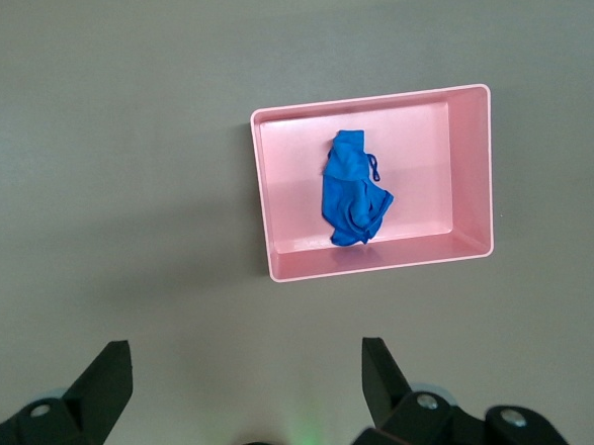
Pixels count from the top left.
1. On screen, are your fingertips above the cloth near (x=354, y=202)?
no
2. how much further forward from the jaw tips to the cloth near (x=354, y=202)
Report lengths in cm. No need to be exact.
43 cm
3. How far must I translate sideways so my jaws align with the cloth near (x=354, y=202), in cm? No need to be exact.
right: 14 cm
